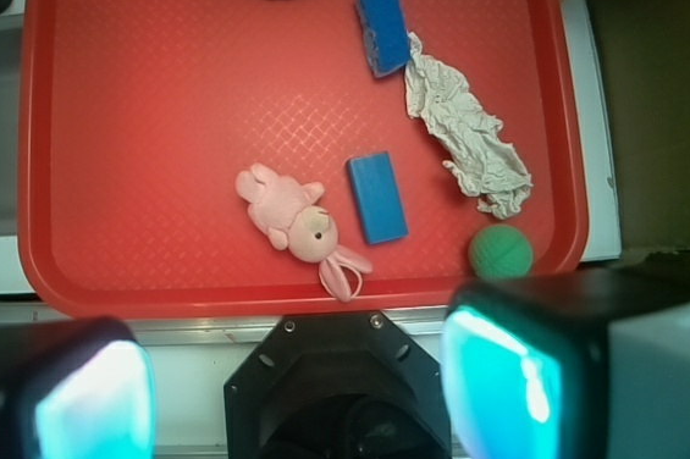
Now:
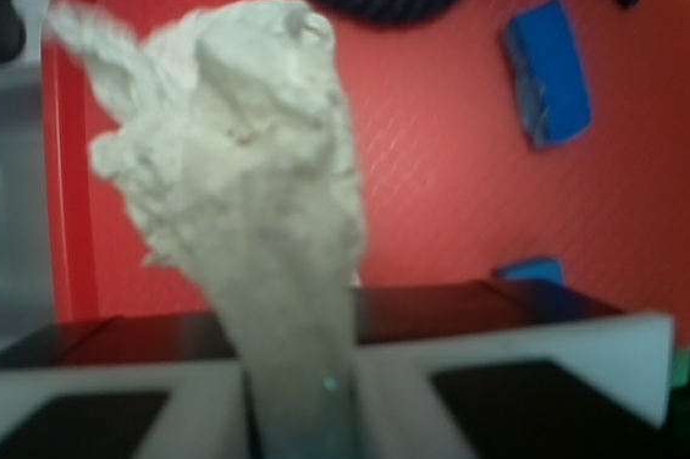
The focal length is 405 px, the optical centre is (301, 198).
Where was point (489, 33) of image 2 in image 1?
[346, 2]
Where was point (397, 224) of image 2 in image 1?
[276, 129]
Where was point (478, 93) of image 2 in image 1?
[336, 41]
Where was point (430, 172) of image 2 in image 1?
[300, 94]
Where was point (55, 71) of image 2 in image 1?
[34, 15]
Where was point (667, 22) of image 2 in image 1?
out of view
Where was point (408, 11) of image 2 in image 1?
out of view
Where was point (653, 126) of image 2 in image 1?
[469, 68]
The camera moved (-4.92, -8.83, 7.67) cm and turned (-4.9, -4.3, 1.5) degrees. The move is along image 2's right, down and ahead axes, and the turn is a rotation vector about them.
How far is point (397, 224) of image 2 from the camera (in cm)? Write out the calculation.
Match in image 1: (276, 129)
Lens distortion: small
Without the rotation = (276, 129) rotated by (4.9, 4.3, -1.5) degrees = (304, 93)
Disparity in y = 93 - 224 = -131 px
Pixels from centre = 93 - 198 = -105 px
Depth = (focal length × move down - pixels from centre × move ahead) / disparity = (405 × (-8.83) - (-105) × 7.67) / (-131) = (-3576.15 - (-805.35)) / (-131) = -2770.8 / (-131) = 21.2 cm
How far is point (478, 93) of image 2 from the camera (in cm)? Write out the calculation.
Match in image 1: (336, 41)
Lens distortion: small
Without the rotation = (336, 41) rotated by (4.9, 4.3, -1.5) degrees = (364, -3)
Disparity in x = 364 - 478 = -114 px
Pixels from centre = 364 - 301 = 63 px
Depth = (focal length × move right - pixels from centre × move ahead) / disparity = (405 × (-4.92) - 63 × 7.67) / (-114) = (-1992.6 - 483.21) / (-114) = -2475.81 / (-114) = 21.7 cm
